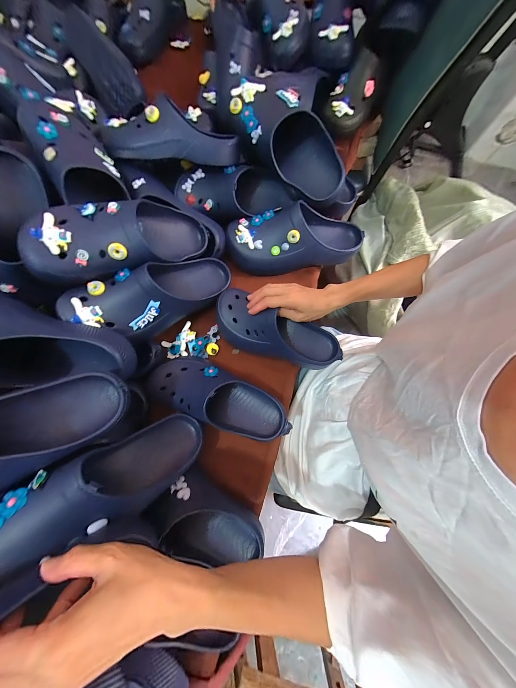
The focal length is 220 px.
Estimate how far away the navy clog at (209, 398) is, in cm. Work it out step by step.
Edge pixels: (153, 370), (290, 429)
Actual size ~ 26.1 cm
Size in pixels = sqrt((290 - 153)**2 + (429 - 370)**2) = 149 px
Depth = focal length * actual size / size in pixels = 220 * 26.1 / 149 = 38.5 cm
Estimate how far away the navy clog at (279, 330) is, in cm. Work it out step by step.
Edge pixels: (217, 300), (341, 358)
Actual size ~ 26.6 cm
Size in pixels = sqrt((341 - 217)**2 + (358 - 300)**2) = 137 px
Depth = focal length * actual size / size in pixels = 220 * 26.6 / 137 = 42.7 cm
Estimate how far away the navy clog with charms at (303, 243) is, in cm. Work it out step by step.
Edge pixels: (227, 252), (359, 228)
Actual size ~ 29.3 cm
Size in pixels = sqrt((359 - 227)**2 + (252 - 228)**2) = 134 px
Depth = focal length * actual size / size in pixels = 220 * 29.3 / 134 = 48.1 cm
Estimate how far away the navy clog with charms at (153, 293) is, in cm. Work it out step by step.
Edge pixels: (59, 318), (230, 271)
Actual size ~ 32.5 cm
Size in pixels = sqrt((230 - 59)**2 + (318 - 271)**2) = 177 px
Depth = focal length * actual size / size in pixels = 220 * 32.5 / 177 = 40.4 cm
